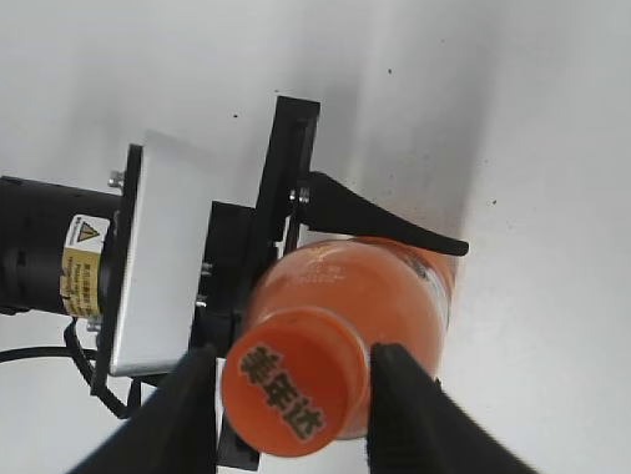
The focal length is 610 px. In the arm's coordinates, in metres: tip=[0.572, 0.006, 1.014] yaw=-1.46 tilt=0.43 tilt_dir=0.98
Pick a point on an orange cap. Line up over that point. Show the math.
Orange cap: pixel (293, 381)
Where the gripper would land: (299, 387)
Error right in the image ≈ -0.002 m
Error up in the image ≈ 0.001 m
Image right, in the arm's axes = (cos(yaw), sin(yaw)) = (cos(-1.46), sin(-1.46)) = (0.111, -0.994)
Image up, in the arm's axes = (-sin(yaw), cos(yaw)) = (0.994, 0.111)
Move = error right × image right + error up × image up = -0.002 × (0.111, -0.994) + 0.001 × (0.994, 0.111) = (0.001, 0.002) m
Goal = tip + move = (0.572, 0.006) + (0.001, 0.002) = (0.573, 0.008) m
Distance to move = √(0.001² + 0.002²) = 0.002 m
Already lined up (within 0.02 m)? 0.002 < 0.02, so yes
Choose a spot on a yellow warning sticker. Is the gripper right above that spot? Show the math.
Yellow warning sticker: pixel (82, 231)
Where the gripper would land: (299, 387)
Error right in the image ≈ -0.120 m
Error up in the image ≈ 0.019 m
Image right, in the arm's axes = (cos(yaw), sin(yaw)) = (cos(-1.46), sin(-1.46)) = (0.111, -0.994)
Image up, in the arm's axes = (-sin(yaw), cos(yaw)) = (0.994, 0.111)
Move = error right × image right + error up × image up = -0.120 × (0.111, -0.994) + 0.019 × (0.994, 0.111) = (0.006, 0.121) m
Goal = tip + move = (0.572, 0.006) + (0.006, 0.121) = (0.578, 0.127) m
Distance to move = √(0.006² + 0.121²) = 0.121 m
Lined up (within 0.02 m)? 0.121 ≥ 0.02, so no
